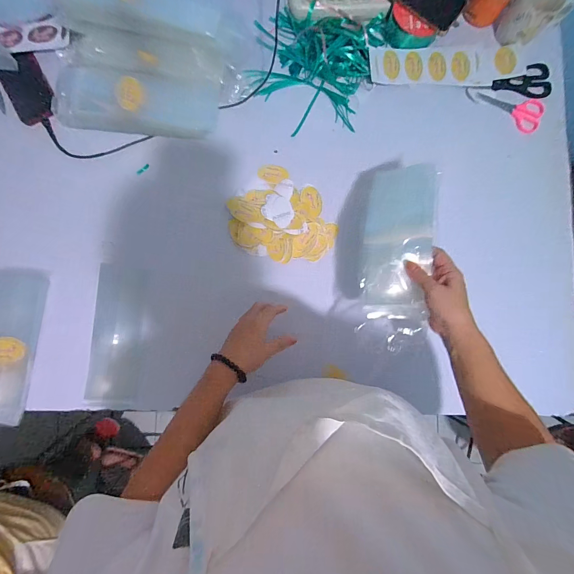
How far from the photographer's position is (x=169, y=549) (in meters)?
0.220

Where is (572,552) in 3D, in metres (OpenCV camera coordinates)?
(0.168, 0.156, 0.181)

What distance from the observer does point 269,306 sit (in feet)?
1.622

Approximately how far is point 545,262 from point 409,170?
16.31 inches

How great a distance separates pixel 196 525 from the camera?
21.8 centimetres

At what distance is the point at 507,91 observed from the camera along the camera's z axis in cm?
65.9

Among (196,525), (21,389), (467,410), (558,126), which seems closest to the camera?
(196,525)

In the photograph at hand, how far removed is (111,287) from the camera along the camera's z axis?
0.591m

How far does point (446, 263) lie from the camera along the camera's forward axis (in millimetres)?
457

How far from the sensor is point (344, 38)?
2.052 feet

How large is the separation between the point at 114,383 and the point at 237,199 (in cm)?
41.8

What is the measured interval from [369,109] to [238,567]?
74.9cm

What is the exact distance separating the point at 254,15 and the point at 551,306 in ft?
2.965

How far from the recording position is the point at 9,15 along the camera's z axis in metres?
0.627

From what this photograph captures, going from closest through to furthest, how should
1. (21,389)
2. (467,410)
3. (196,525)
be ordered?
1. (196,525)
2. (467,410)
3. (21,389)

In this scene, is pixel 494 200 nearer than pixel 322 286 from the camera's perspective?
No

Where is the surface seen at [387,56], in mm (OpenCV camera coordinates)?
(213, -488, 650)

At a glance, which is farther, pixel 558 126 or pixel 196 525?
pixel 558 126

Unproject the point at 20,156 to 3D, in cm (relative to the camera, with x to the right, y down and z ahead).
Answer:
(-53.0, -26.1, 61.1)

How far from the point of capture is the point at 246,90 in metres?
0.619

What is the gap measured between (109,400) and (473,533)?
0.575m

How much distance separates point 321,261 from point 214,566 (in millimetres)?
493
